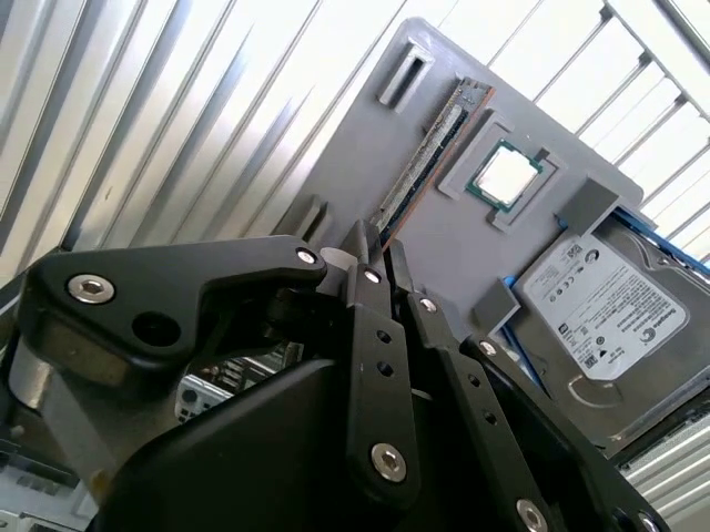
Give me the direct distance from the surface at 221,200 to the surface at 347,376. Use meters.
That's roughly 0.251 m.
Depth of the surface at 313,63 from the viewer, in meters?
Somewhere near 0.263 m.
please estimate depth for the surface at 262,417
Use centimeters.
It's 6.8 cm away.
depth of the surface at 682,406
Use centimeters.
Around 19.8 cm.
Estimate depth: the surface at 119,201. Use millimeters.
Close to 301 mm.
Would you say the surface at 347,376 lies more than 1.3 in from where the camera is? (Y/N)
Y
